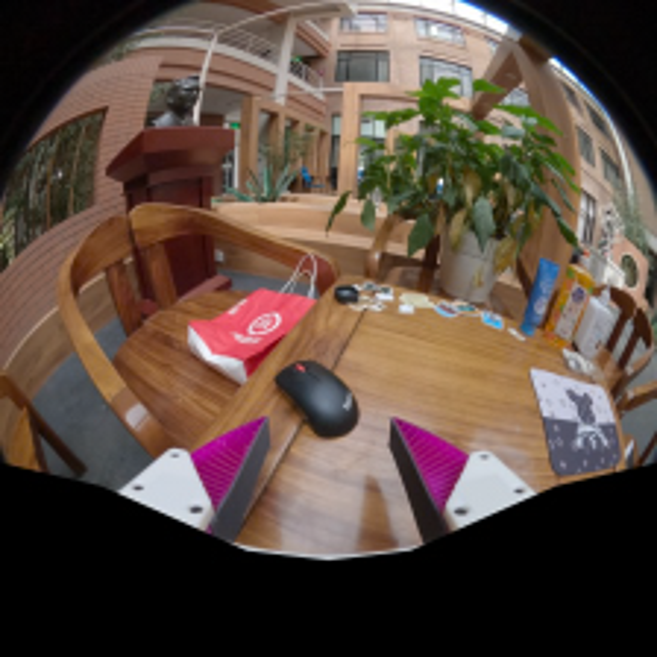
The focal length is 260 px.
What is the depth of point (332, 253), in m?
1.538
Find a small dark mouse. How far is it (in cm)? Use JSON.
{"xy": [329, 406], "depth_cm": 23.4}
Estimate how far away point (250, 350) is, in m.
0.474
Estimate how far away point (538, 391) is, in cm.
27.6
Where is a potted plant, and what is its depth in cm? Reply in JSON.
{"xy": [485, 200], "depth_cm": 55.8}
